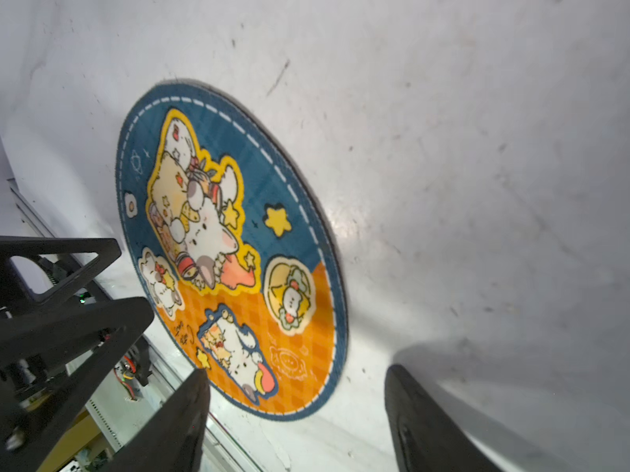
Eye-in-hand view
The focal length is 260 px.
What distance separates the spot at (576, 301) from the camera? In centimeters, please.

7 centimetres

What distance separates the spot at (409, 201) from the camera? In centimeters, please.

8 centimetres

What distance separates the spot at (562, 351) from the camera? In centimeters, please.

7 centimetres

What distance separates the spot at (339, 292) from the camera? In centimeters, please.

10 centimetres

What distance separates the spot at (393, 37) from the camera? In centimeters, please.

7 centimetres

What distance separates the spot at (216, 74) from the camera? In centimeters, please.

10 centimetres

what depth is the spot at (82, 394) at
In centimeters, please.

11 centimetres

